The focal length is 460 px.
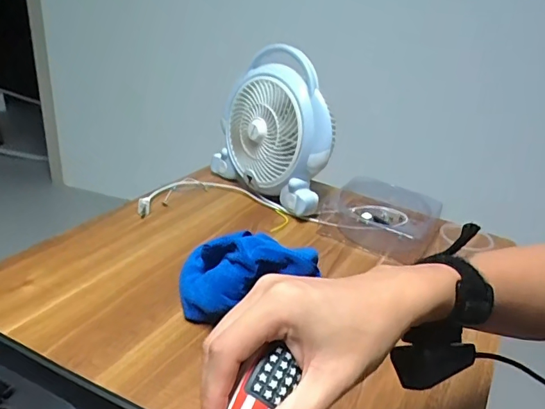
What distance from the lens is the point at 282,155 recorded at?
2.650 feet

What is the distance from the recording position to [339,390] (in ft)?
0.833

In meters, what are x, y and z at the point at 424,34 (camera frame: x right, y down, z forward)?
(0.150, -0.167, 0.454)

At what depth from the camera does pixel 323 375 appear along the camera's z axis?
255 mm

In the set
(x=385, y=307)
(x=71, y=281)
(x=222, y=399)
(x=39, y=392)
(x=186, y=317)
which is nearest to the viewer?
(x=222, y=399)

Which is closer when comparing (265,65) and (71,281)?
(71,281)

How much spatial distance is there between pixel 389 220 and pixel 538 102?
11.93 inches

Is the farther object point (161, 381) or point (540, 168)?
point (540, 168)

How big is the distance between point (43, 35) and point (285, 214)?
2.277 metres

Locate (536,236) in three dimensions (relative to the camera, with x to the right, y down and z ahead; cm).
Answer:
(52.4, 6.3, 91.7)

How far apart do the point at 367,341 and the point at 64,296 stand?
17.49 inches

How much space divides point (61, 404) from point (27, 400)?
3.4 centimetres

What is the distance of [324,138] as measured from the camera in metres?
0.772

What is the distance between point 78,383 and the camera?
1.267 feet

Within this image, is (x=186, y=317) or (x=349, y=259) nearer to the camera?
(x=186, y=317)

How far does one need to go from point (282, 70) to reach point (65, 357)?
55.9 cm

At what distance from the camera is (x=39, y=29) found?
247.9 centimetres

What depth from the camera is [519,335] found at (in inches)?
15.20

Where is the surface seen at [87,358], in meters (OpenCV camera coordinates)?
(-0.194, 0.161, 0.483)

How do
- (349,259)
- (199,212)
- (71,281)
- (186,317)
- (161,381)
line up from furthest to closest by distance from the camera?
1. (199,212)
2. (349,259)
3. (71,281)
4. (186,317)
5. (161,381)

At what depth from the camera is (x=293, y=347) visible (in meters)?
0.263

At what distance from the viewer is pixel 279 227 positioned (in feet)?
2.499

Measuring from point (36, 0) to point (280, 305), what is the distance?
2721 mm
